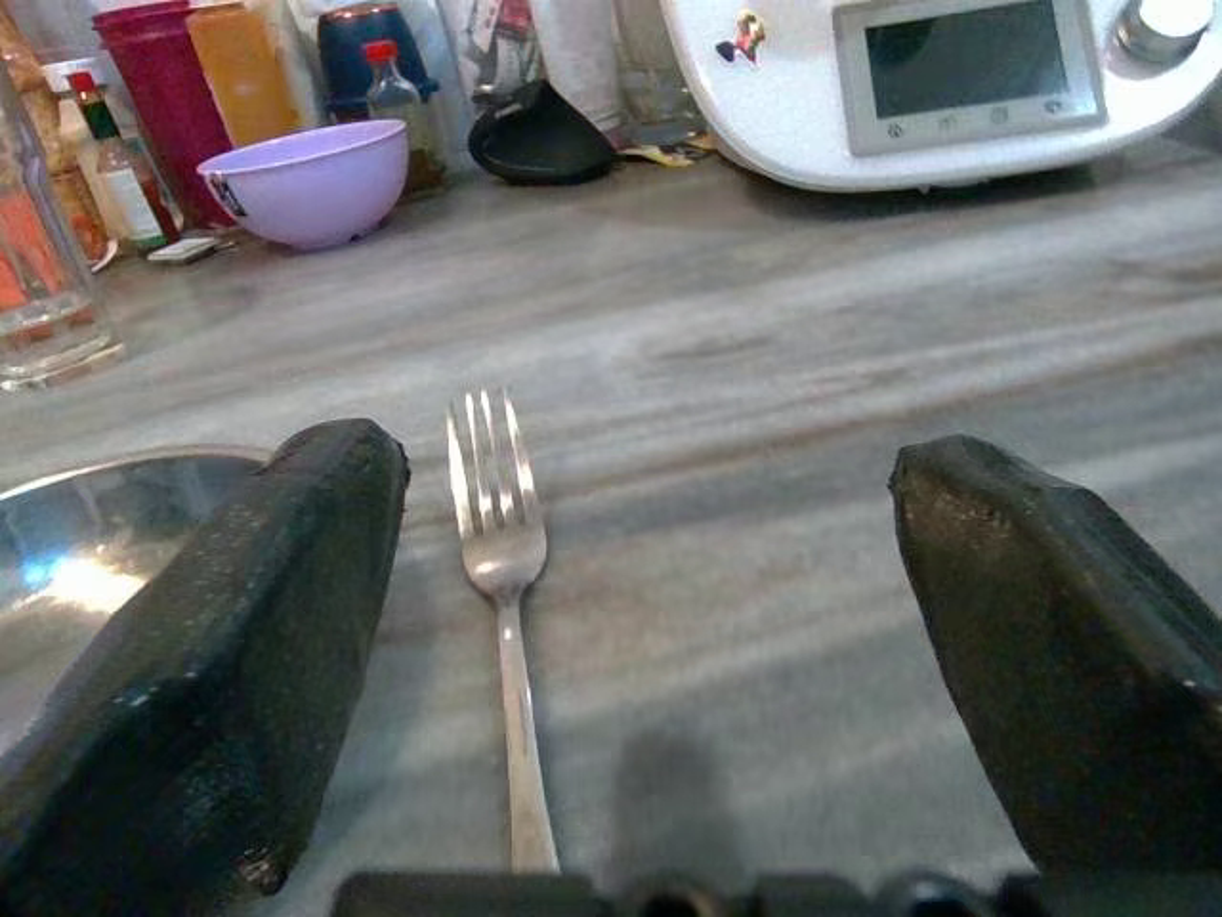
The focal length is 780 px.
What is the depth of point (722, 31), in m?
0.40
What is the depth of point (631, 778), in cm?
14.1
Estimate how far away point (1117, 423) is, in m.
0.21
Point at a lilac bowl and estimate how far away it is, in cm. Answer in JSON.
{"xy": [312, 190], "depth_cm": 49.1}
